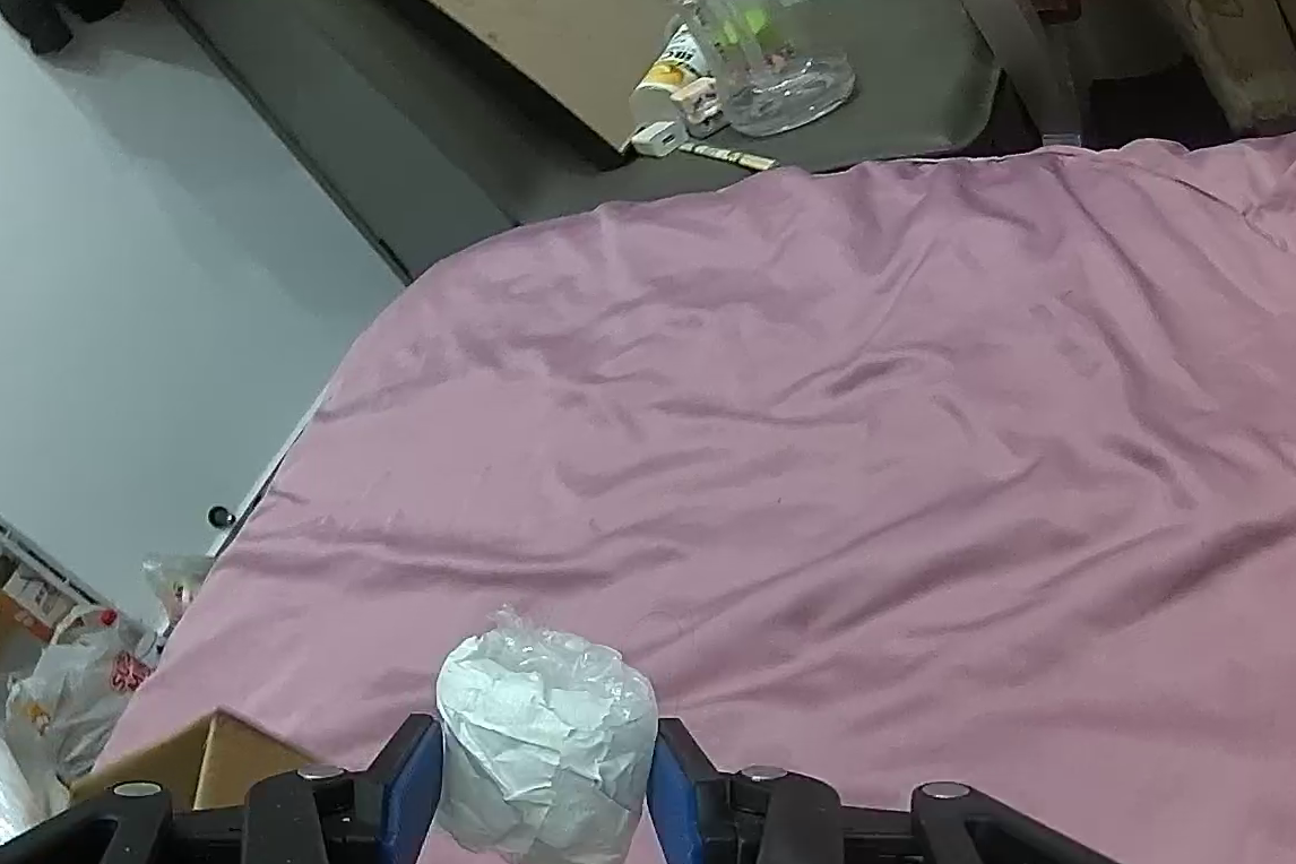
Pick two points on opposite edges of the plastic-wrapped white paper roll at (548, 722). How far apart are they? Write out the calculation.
Real size ~ 3.8 cm
Edges: (498, 855), (581, 636)
Apparent size = sqrt((581 - 498)**2 + (855 - 636)**2) = 234 px
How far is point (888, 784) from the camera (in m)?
0.24
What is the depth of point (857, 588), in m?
0.30
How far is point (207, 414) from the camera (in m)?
1.52
